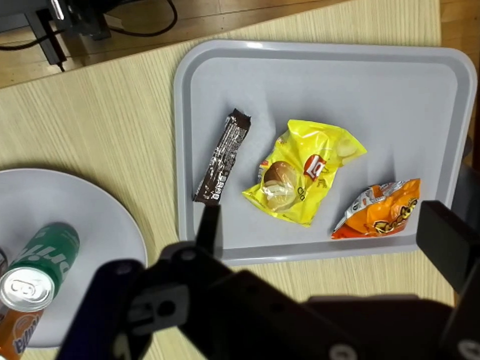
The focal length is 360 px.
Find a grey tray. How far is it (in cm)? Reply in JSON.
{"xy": [353, 90], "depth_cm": 49.1}
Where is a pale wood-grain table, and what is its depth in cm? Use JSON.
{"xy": [94, 120], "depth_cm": 44.4}
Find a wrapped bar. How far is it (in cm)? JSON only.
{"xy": [223, 157], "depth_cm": 45.8}
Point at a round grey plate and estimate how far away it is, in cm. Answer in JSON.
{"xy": [101, 234], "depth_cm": 48.7}
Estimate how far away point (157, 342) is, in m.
0.56
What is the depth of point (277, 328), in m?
0.08
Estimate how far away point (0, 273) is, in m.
0.45
